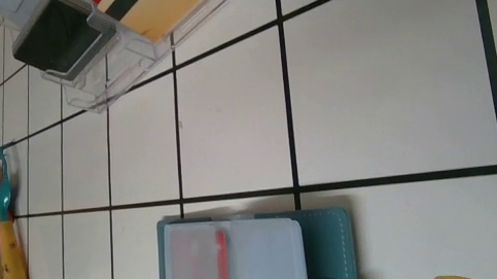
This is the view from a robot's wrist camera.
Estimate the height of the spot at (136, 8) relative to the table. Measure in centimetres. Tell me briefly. Its height is 3.4 cm.
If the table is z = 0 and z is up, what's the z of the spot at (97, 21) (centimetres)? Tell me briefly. It's 4.5 cm up.
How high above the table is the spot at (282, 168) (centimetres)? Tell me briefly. It's 0.0 cm up.
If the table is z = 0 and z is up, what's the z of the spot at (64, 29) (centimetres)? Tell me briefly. It's 5.9 cm up.
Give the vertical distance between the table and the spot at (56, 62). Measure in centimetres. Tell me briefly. It's 4.9 cm up.
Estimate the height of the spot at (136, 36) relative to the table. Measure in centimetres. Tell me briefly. It's 2.2 cm up.
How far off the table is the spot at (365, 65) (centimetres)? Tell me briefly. It's 0.0 cm up.
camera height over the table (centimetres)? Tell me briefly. The camera is at 19.0 cm.
